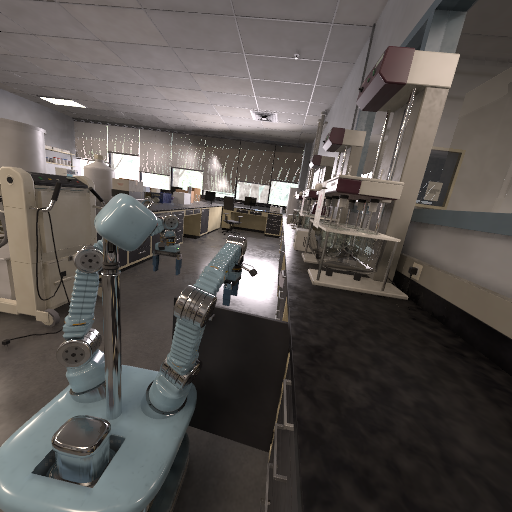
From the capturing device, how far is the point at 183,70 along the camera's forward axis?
4407mm

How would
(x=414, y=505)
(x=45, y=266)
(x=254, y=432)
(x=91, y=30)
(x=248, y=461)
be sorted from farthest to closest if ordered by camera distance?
(x=91, y=30), (x=45, y=266), (x=248, y=461), (x=254, y=432), (x=414, y=505)

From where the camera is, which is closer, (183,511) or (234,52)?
(183,511)

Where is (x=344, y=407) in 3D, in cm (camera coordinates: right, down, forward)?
(19.2, 32.9, 49.8)

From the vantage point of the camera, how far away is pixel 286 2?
2.598 meters

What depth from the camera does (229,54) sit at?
370.9 centimetres

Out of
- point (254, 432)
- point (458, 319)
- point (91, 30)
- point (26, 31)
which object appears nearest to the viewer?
point (458, 319)

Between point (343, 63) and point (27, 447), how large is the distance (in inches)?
196.38

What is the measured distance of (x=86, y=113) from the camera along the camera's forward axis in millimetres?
8454

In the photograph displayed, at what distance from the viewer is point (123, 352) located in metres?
1.792

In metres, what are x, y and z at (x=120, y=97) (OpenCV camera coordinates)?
(-3.739, -4.374, 6.323)

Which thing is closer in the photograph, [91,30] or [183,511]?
[183,511]

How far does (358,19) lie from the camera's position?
8.837ft

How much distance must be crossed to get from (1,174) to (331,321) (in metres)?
2.428

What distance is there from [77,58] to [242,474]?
6.914 metres

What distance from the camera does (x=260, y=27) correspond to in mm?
3030

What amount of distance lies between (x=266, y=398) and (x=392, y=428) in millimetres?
679

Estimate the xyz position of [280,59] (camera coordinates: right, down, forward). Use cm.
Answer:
(39.1, -313.5, 365.6)

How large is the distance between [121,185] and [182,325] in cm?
379.9

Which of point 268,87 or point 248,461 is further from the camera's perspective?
point 268,87

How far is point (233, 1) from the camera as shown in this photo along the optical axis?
2.682 metres

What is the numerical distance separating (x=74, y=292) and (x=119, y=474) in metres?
0.583

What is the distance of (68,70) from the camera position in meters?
5.089
